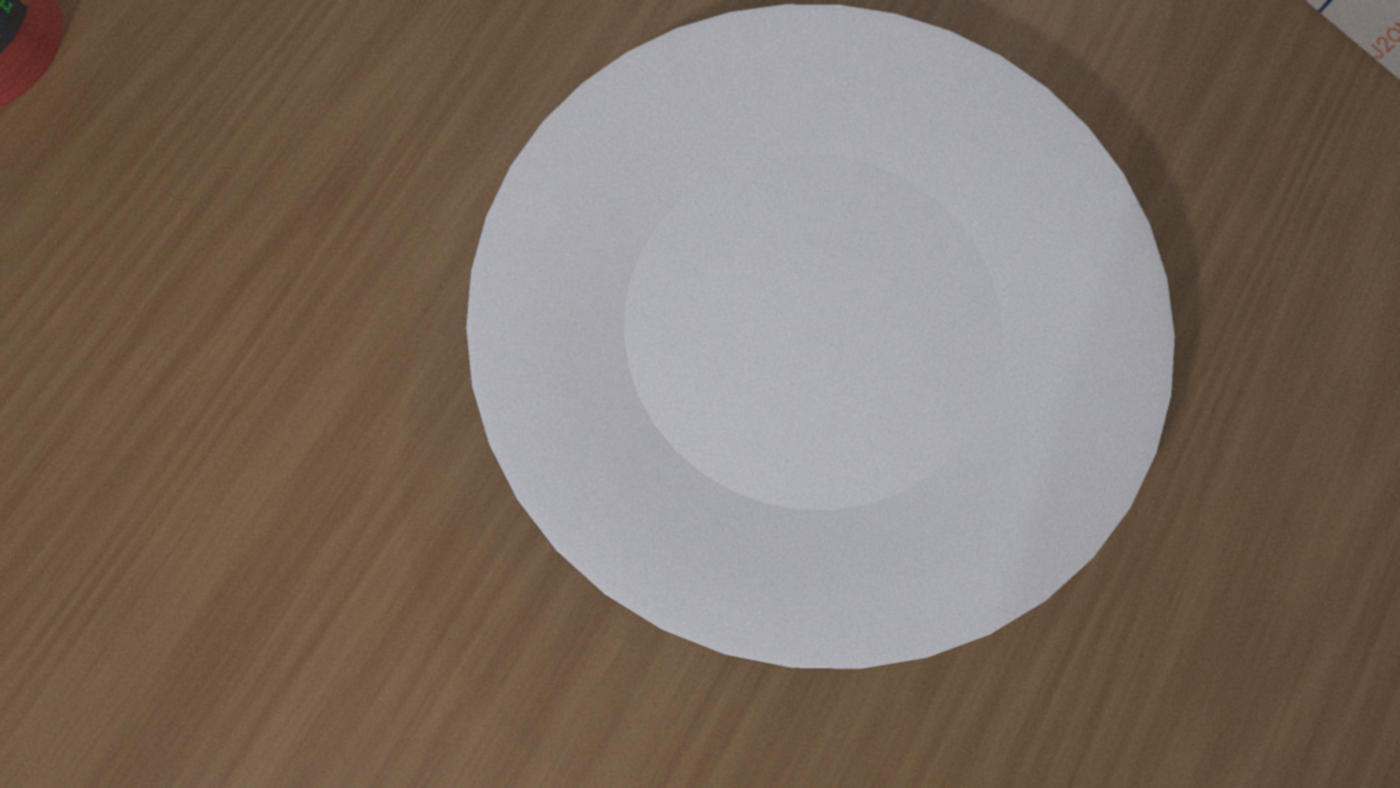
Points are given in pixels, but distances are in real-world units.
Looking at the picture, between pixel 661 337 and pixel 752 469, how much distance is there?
1.75 inches

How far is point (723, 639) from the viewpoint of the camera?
226 millimetres

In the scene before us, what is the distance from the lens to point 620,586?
0.229 meters

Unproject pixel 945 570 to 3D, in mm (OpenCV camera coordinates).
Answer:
(61, 44, 235)

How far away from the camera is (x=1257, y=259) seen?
27.2 centimetres

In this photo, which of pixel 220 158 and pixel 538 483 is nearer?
pixel 538 483

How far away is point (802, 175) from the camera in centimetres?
27.5

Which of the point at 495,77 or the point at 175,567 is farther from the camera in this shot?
the point at 495,77

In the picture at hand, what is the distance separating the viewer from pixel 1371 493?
0.253m

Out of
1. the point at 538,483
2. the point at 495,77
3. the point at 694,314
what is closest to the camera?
the point at 538,483

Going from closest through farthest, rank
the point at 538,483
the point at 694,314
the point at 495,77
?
the point at 538,483 → the point at 694,314 → the point at 495,77

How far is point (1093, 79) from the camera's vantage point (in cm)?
28.8

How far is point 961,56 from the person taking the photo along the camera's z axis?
27.0 centimetres

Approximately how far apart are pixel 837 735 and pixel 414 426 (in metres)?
0.138

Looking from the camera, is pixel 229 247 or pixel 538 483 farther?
pixel 229 247

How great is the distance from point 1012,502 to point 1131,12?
165mm

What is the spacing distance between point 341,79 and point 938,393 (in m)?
0.202

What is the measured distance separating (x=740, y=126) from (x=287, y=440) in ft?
0.508

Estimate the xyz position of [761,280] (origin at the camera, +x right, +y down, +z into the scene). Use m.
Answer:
(0.017, -0.032, 0.266)

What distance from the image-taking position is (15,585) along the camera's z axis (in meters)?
0.248

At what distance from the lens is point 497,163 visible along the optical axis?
0.922 ft

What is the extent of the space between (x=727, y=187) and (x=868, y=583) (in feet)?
0.390

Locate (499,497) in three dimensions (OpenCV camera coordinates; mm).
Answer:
(-54, 28, 254)
